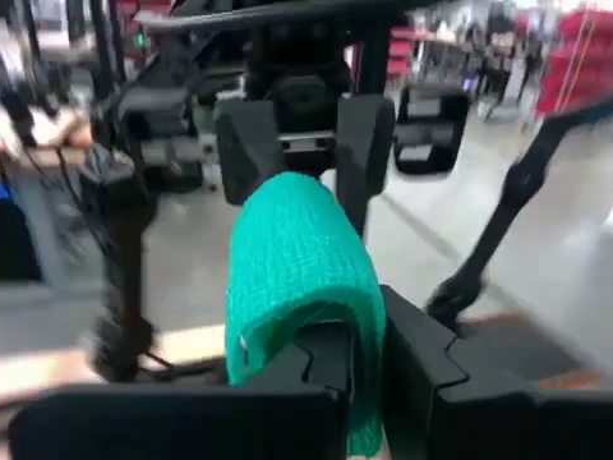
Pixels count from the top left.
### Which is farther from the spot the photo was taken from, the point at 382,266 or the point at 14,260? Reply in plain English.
The point at 382,266, by depth.

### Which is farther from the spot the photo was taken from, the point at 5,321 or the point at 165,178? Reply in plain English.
The point at 5,321, by depth.

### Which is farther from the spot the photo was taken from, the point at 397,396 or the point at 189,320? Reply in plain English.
The point at 189,320, by depth.

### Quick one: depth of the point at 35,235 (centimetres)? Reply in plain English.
It's 190 cm away.

